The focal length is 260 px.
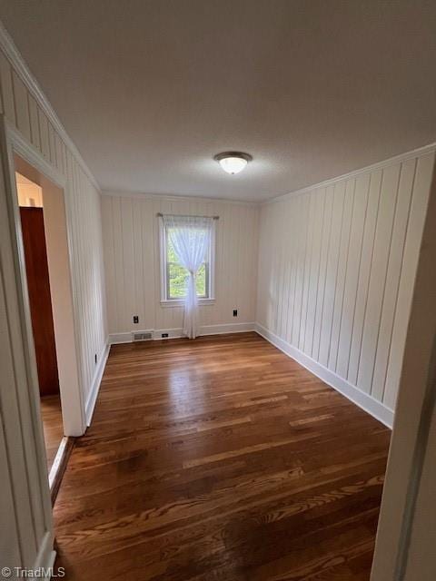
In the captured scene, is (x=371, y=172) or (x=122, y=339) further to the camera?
(x=122, y=339)

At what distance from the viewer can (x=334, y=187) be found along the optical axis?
114 inches

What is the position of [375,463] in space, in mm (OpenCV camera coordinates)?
(1198, 1315, 1958)

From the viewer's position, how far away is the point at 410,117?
1.55 meters

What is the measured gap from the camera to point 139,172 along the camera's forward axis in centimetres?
285

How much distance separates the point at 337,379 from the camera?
9.69 ft

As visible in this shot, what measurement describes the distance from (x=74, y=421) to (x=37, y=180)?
184 centimetres

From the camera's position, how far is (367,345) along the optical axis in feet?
8.43

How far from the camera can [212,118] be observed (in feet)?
5.35

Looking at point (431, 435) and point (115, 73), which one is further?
point (115, 73)

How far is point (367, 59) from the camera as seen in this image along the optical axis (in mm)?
1103

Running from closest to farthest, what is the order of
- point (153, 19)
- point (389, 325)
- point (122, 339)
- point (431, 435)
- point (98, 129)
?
1. point (431, 435)
2. point (153, 19)
3. point (98, 129)
4. point (389, 325)
5. point (122, 339)

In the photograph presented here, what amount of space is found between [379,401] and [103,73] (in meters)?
3.22

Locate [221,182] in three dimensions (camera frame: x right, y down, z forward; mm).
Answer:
(39, -1324, 3141)

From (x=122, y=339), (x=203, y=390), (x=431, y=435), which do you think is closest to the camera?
(x=431, y=435)

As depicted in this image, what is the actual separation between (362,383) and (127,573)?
242cm

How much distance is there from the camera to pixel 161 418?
2393mm

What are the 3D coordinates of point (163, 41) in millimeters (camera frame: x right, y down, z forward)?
(-221, -1005, 1038)

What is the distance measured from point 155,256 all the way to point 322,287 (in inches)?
100

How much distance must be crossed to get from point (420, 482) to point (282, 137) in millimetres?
2016

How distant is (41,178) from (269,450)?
2.50 m

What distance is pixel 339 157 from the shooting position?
226cm
